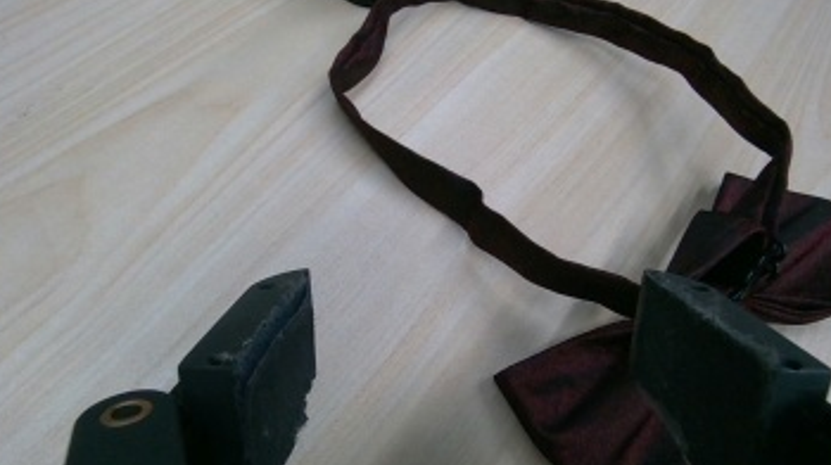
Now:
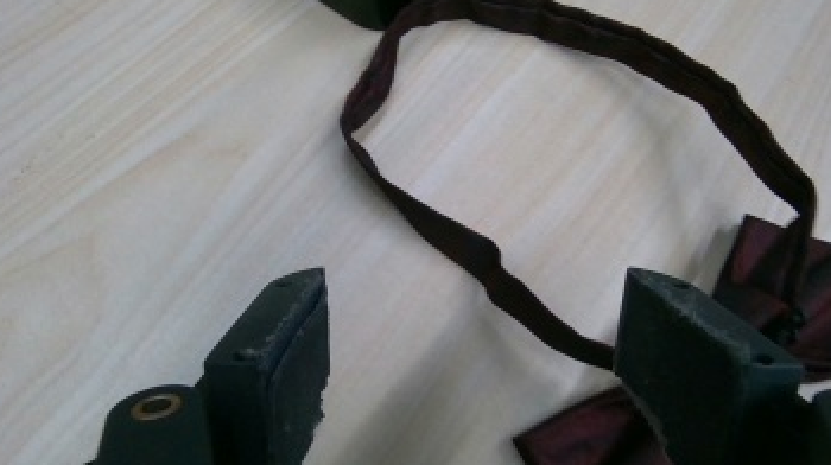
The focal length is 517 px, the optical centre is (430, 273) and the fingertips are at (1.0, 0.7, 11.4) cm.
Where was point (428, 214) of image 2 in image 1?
[415, 166]
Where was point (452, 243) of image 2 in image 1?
[437, 193]
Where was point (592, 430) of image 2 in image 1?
[575, 368]
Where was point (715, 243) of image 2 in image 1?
[698, 201]
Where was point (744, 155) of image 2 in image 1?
[721, 112]
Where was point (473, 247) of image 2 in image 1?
[457, 192]
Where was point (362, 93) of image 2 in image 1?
[351, 54]
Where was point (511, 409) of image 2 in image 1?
[493, 349]
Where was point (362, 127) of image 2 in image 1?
[353, 88]
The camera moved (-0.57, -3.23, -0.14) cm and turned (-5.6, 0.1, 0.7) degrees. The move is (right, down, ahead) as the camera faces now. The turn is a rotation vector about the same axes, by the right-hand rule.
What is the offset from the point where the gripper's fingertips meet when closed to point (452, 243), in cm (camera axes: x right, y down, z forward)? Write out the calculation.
Match in image 1: (437, 193)
Lens distortion: small
With the camera's turn undone = (437, 193) rotated by (5.6, -0.1, -0.7) degrees = (435, 140)
Shift in y = 140 - 243 = -103 px
Pixels from centre = 140 - 273 = -133 px
Depth = (focal length * move down - pixels from centre * move ahead) / shift = (517 * (-3.23) - (-133) * (-0.14)) / (-103) = (-1669.91 - 18.62) / (-103) = -1688.53 / (-103) = 16.4 cm
Right of the camera = (x - centre x) * depth / focal length = (452 - 430) * 16.4 / 517 = 0.7 cm
Down from the camera = (y - centre y) * depth / focal length = (243 - 273) * 16.4 / 517 = -1.0 cm
Offset = (right, down, depth) - fingertips = (0.7, -1.0, 16.4) - (1.0, 0.7, 11.4) = (-0.3, -1.7, 5.0) cm
Between the fingers? no
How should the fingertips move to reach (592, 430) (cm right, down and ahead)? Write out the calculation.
Match in image 1: (575, 368)
Lens distortion: small
With the camera's turn undone = (575, 368) rotated by (5.6, -0.1, -0.7) degrees = (573, 315)
Shift in y = 315 - 430 = -115 px
Pixels from centre = 315 - 273 = 42 px
Depth = (focal length * move down - pixels from centre * move ahead) / shift = (517 * (-3.23) - 42 * (-0.14)) / (-115) = (-1669.91 - (-5.88)) / (-115) = -1664.03 / (-115) = 14.5 cm
Right of the camera = (x - centre x) * depth / focal length = (592 - 430) * 14.5 / 517 = 4.5 cm
Down from the camera = (y - centre y) * depth / focal length = (430 - 273) * 14.5 / 517 = 4.4 cm
Offset = (right, down, depth) - fingertips = (4.5, 4.4, 14.5) - (1.0, 0.7, 11.4) = (3.5, 3.7, 3.1) cm
Between the fingers? no
